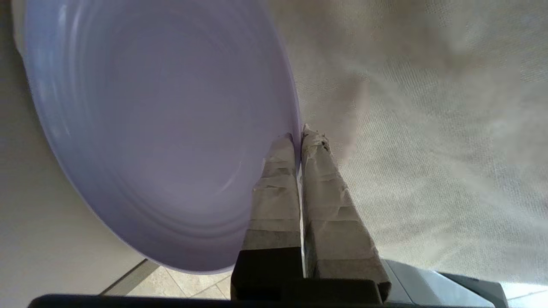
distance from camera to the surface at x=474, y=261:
14.4 cm
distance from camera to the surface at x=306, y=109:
13.5 cm
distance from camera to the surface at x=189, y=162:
19.9 cm
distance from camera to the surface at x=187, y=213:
20.3 cm
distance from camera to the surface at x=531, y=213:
11.0 cm
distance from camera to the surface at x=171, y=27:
16.7 cm
